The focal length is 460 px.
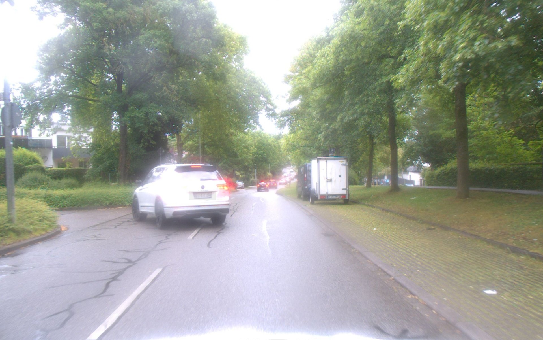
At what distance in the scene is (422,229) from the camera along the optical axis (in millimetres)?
11247

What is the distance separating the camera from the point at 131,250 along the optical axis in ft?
28.7

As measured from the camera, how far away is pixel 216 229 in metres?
11.6

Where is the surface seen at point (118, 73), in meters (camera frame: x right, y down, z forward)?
(-9.06, -5.14, 26.31)

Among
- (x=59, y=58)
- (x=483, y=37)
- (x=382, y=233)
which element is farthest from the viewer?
(x=59, y=58)

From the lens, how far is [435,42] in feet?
22.3

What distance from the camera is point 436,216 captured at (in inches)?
493

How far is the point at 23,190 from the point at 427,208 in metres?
19.0

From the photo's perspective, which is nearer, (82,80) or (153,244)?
(153,244)

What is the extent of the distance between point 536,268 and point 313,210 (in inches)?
424

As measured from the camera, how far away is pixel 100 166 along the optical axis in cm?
3176

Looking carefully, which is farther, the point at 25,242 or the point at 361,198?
the point at 361,198

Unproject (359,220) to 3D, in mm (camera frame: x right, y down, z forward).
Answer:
(2454, 1481, 13508)

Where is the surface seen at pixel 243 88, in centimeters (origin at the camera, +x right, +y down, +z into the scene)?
(-209, -487, 2967)

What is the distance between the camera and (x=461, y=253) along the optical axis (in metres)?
8.02

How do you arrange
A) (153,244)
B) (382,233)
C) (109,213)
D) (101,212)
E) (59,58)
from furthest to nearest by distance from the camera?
(59,58)
(101,212)
(109,213)
(382,233)
(153,244)

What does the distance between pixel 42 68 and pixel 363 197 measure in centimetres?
1800

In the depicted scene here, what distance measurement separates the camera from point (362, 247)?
29.0ft

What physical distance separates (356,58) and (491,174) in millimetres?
11373

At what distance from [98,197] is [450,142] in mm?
23705

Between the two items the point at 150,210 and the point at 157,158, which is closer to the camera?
the point at 150,210

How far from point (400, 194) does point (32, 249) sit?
1490 centimetres

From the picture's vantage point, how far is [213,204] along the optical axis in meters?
11.5
